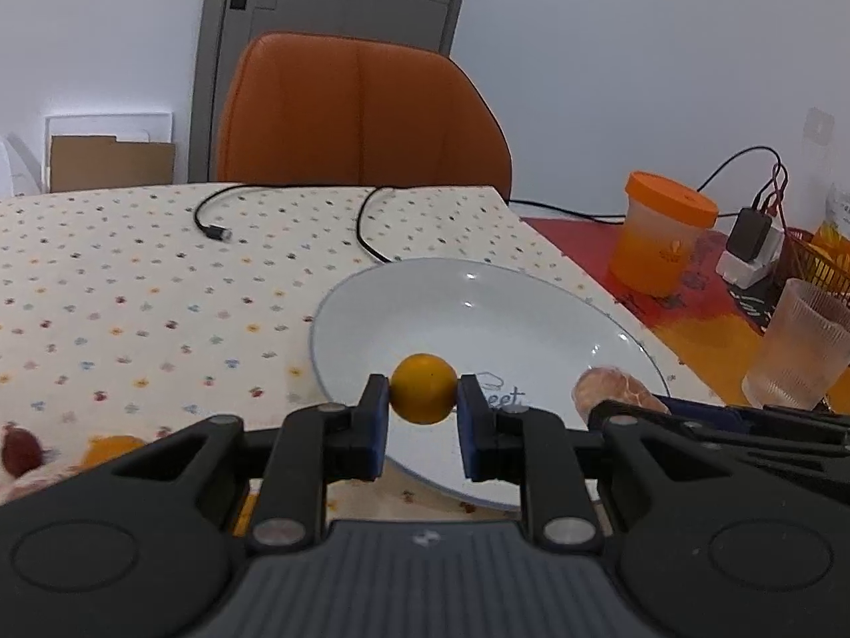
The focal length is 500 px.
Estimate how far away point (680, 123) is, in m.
0.91
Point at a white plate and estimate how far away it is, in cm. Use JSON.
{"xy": [484, 305], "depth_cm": 34.4}
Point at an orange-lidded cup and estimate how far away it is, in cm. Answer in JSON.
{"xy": [664, 238], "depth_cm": 44.7}
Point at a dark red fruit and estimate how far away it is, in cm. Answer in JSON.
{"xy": [21, 451], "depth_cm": 15.3}
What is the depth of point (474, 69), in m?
1.59
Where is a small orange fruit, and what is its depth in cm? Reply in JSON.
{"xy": [424, 388], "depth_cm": 13.9}
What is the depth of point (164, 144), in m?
1.41
